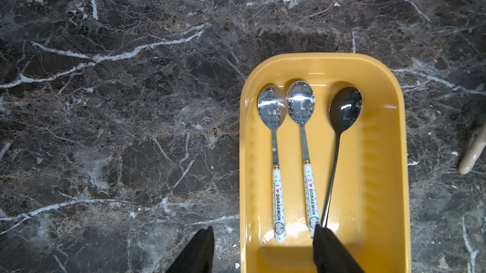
fingertip closer (the steel spoon at x=299, y=94 or the shallow yellow plastic storage box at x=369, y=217) ... the steel spoon
